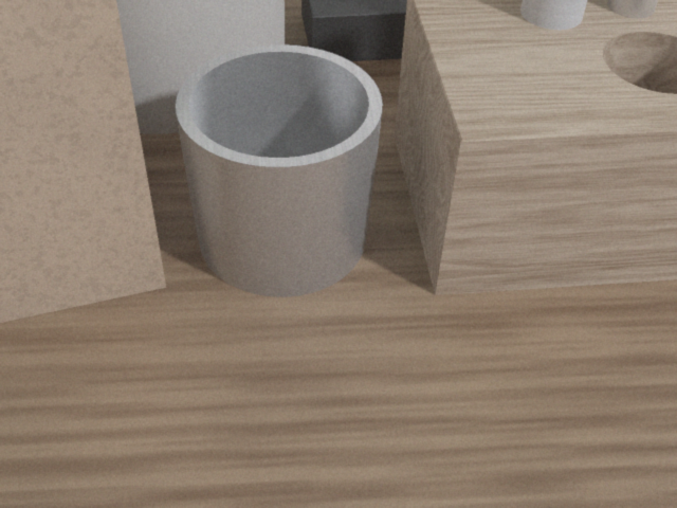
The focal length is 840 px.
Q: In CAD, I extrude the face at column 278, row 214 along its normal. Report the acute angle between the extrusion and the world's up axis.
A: Approximately 88°.
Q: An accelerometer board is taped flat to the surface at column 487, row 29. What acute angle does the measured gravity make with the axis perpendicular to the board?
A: Approximately 0°.
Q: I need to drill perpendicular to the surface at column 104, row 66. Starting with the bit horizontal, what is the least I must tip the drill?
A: Approximately 0°.
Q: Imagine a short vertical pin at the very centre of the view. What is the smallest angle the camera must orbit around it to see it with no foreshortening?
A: Approximately 46°.
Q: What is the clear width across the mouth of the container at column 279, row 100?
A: Approximately 6.3 centimetres.
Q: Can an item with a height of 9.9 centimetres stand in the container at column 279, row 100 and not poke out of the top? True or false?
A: False.
